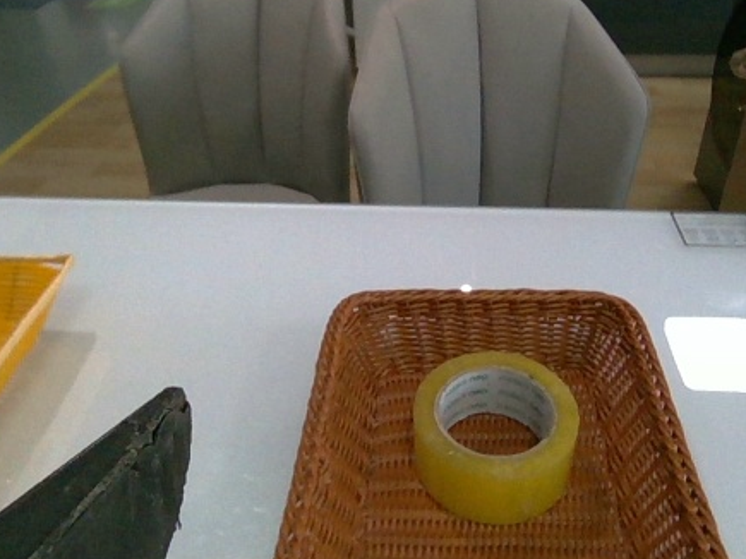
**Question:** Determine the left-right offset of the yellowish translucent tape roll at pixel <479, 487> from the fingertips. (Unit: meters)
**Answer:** Around 0.030 meters to the right.

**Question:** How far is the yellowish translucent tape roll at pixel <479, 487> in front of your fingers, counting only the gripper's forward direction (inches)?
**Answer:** Still 8.7 inches.

